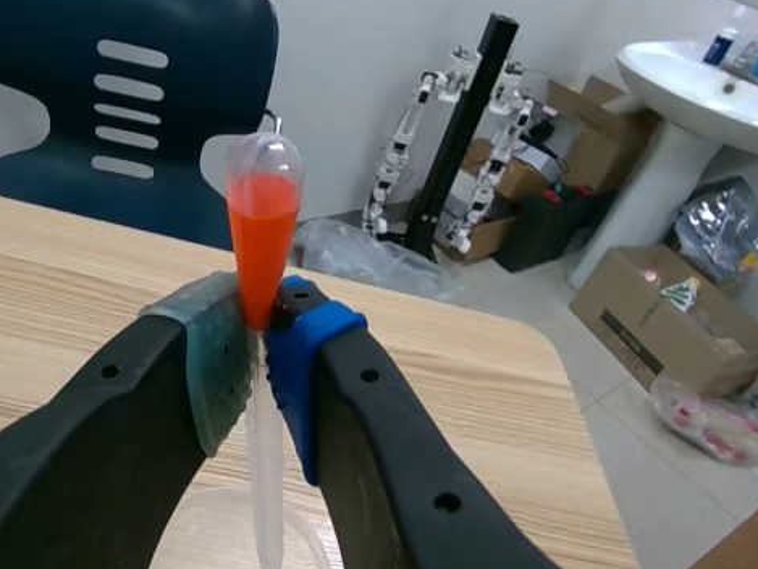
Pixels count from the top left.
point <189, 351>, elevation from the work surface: 25.3 centimetres
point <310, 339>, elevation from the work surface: 26.1 centimetres
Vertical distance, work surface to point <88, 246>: 0.0 centimetres
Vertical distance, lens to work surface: 32.0 centimetres
